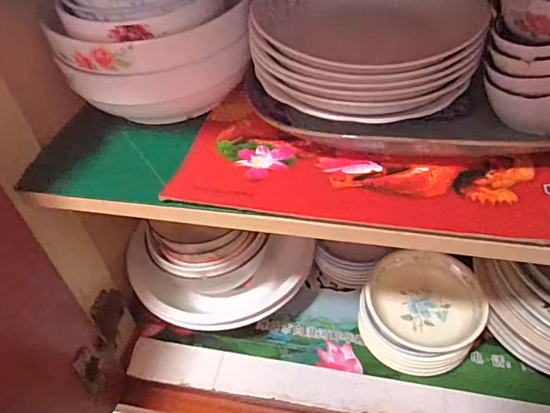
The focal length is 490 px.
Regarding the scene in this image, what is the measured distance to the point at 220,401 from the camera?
1.789ft

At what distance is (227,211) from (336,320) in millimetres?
294

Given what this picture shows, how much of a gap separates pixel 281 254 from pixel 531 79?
1.198ft

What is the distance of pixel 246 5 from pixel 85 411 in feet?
1.353

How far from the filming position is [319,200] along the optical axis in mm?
350

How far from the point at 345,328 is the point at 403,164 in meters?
0.275

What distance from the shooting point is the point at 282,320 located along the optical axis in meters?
0.599

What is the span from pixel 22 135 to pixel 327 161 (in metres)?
0.242

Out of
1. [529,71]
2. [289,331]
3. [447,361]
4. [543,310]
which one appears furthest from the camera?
[289,331]

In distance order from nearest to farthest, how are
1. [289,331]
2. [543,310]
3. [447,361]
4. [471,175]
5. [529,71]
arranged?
[529,71] → [471,175] → [543,310] → [447,361] → [289,331]

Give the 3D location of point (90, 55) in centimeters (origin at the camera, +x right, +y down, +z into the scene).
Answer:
(-13.5, -11.0, 36.1)

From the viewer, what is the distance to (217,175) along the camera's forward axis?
0.371 m

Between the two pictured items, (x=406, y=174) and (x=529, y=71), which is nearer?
(x=529, y=71)

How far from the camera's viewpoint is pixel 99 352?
49.8 cm

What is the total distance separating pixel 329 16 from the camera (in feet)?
1.335

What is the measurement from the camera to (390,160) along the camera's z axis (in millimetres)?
376

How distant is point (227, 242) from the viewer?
1.668 feet

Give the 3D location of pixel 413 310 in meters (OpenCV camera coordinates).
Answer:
(0.150, 0.113, 0.526)

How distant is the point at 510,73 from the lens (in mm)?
329

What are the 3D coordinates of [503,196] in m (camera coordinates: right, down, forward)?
(0.161, -0.007, 0.339)

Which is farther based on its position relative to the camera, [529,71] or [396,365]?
[396,365]

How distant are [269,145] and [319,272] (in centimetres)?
28.3

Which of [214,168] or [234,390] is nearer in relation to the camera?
[214,168]
